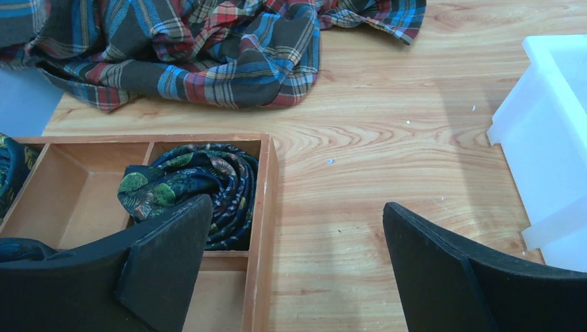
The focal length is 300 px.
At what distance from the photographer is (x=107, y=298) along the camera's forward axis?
0.231ft

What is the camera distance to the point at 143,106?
12.05 inches

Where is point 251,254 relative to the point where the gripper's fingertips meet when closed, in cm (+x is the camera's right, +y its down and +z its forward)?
(-2.6, 3.1, 2.2)

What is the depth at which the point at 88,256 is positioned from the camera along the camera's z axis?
0.238 feet

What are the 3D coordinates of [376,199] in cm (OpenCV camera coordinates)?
(6.1, 2.4, 23.6)

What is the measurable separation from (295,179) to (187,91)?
121mm

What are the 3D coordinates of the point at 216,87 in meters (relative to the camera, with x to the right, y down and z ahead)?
(-0.070, -0.070, 0.254)

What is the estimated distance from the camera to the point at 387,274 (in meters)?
0.206

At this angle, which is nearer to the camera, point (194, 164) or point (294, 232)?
point (194, 164)

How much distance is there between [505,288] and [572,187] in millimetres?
165

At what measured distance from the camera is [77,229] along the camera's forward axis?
234 millimetres

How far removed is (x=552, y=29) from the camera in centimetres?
32.3

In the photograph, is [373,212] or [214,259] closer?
[214,259]

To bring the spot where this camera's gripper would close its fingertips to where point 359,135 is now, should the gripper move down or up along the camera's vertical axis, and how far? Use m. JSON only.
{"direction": "up", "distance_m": 0.048}

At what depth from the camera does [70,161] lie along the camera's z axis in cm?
23.9

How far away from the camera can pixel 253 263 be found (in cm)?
16.9

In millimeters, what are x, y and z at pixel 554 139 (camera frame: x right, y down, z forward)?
(163, -19, 188)

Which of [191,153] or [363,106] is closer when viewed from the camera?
[191,153]

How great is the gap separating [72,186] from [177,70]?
0.422ft

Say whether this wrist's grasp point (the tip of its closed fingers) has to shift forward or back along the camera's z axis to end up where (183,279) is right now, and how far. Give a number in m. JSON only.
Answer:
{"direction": "back", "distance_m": 0.033}

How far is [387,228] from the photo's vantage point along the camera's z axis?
144 mm

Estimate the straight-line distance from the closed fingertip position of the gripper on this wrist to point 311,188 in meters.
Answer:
0.096

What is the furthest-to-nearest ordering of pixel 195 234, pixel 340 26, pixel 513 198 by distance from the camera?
pixel 340 26 > pixel 513 198 > pixel 195 234

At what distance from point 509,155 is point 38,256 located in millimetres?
328

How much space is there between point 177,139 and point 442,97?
242mm

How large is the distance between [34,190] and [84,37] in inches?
5.88

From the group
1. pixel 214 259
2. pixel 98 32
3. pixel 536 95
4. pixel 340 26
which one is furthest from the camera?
pixel 340 26
